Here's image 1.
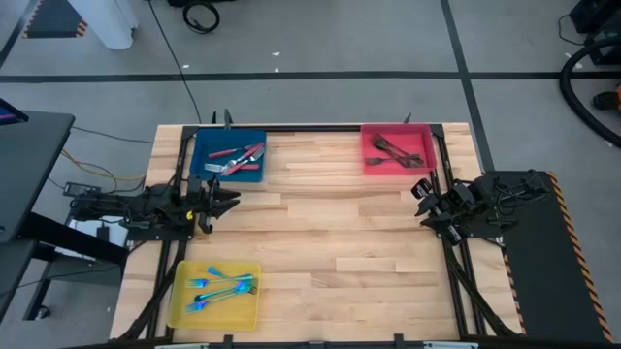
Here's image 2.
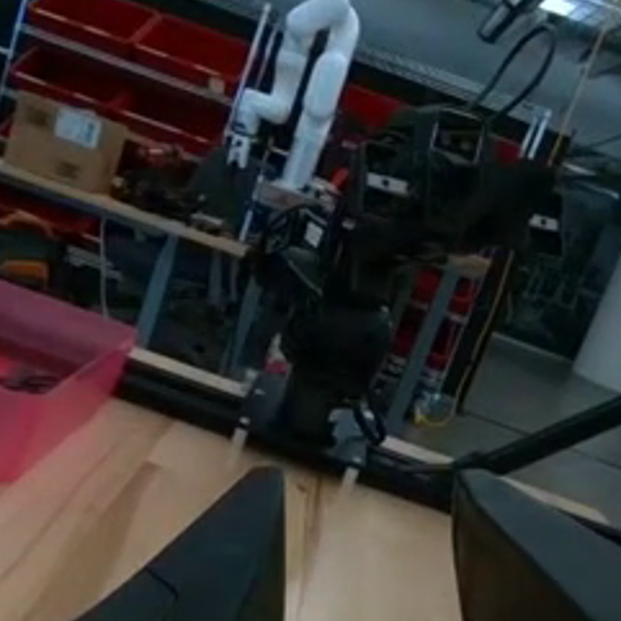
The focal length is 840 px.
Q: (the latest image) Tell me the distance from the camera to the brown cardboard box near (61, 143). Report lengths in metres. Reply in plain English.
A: 2.68 m, roughly.
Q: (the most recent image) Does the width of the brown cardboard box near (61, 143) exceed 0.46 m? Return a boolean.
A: False
